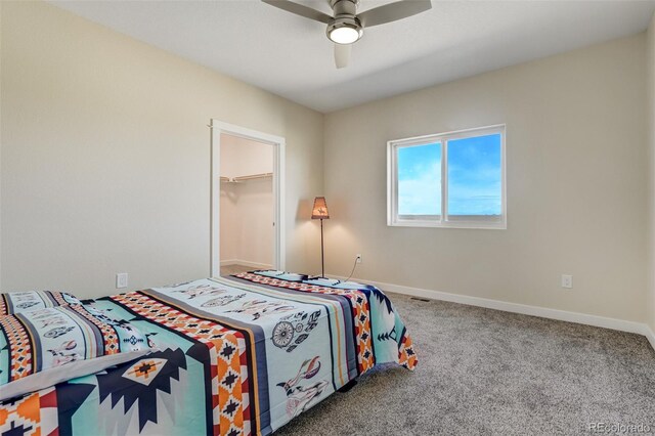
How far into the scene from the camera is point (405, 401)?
1.79m

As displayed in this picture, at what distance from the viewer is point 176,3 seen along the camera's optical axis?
2352 mm

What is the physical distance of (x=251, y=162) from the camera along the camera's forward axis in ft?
19.2

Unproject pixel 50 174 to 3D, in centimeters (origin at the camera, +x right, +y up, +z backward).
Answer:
(-207, 32, -238)

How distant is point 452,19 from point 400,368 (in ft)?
8.72

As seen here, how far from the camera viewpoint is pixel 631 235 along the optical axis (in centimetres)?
277

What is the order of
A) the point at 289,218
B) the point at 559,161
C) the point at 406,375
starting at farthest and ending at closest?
the point at 289,218
the point at 559,161
the point at 406,375

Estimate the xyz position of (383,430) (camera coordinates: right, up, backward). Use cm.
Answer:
(27, -104, -155)

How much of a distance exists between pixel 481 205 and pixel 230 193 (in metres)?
4.46

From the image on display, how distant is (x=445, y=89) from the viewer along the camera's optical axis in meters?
3.77

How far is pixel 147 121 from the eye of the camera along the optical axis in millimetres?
2930

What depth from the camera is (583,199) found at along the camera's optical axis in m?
2.98

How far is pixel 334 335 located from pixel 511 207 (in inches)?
102

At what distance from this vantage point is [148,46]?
293 cm

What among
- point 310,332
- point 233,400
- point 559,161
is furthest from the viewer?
point 559,161

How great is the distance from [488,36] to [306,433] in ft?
10.7

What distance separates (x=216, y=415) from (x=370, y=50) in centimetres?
305

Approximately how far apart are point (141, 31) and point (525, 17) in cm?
315

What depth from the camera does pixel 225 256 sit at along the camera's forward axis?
6191mm

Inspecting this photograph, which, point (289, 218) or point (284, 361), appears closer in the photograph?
point (284, 361)

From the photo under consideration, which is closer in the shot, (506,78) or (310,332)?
(310,332)

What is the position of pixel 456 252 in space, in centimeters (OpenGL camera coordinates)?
(151, -40, -373)
